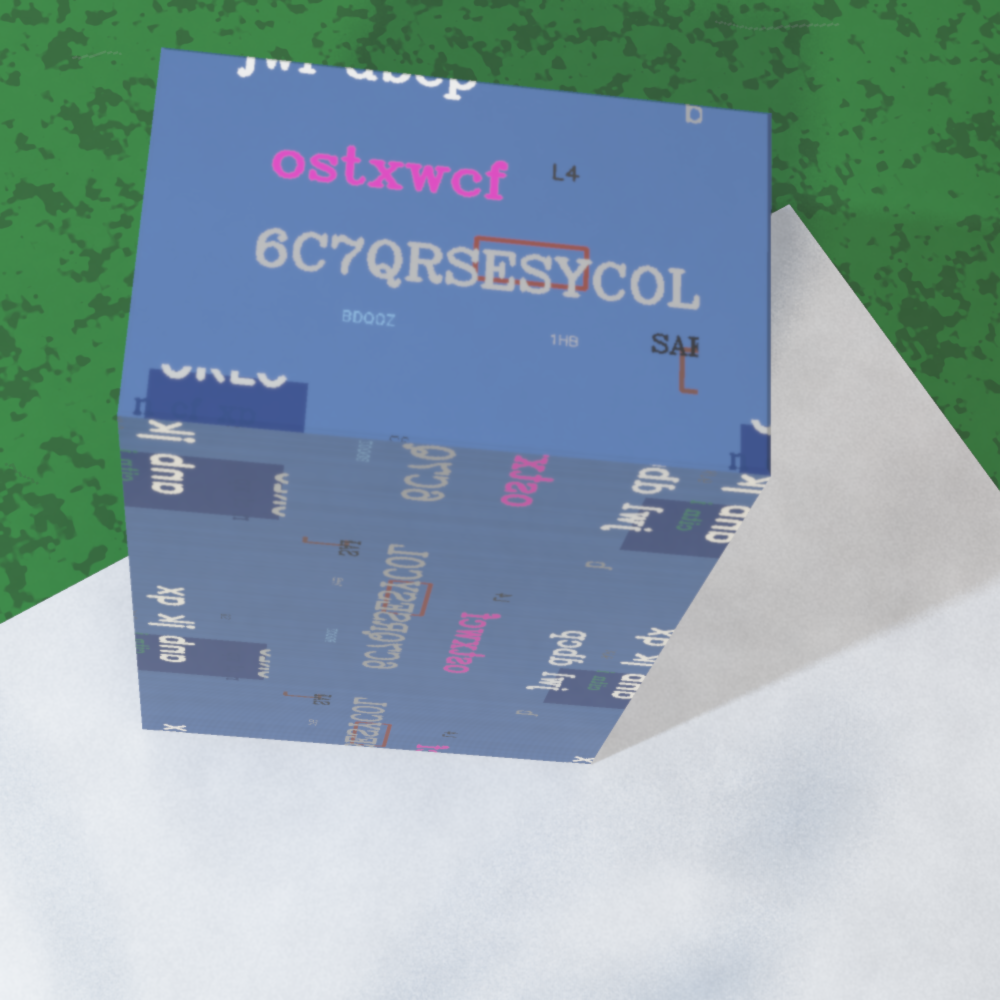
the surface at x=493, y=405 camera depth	323 mm
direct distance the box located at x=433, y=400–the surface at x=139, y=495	52 mm
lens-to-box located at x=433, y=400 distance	322 mm
